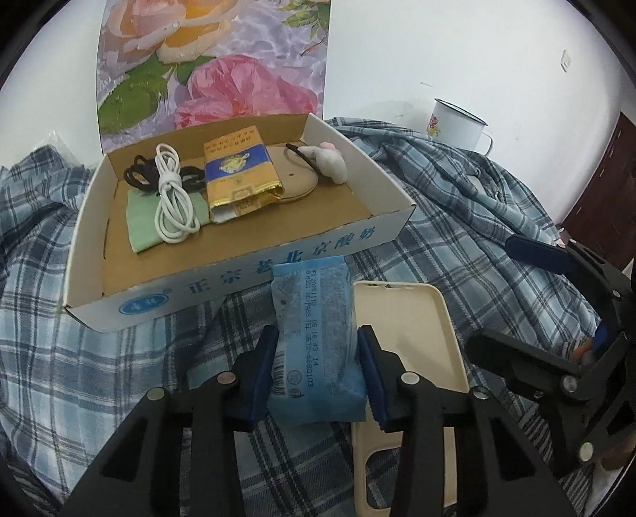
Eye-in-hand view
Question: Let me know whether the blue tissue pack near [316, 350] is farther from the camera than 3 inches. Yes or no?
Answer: yes

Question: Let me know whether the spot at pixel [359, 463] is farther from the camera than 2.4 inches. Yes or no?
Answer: yes

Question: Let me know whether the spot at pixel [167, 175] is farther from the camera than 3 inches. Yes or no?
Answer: yes

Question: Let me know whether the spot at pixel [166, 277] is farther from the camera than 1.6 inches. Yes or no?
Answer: yes

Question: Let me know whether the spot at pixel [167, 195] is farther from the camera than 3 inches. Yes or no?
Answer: yes

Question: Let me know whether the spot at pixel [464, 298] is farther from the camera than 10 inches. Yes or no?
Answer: no

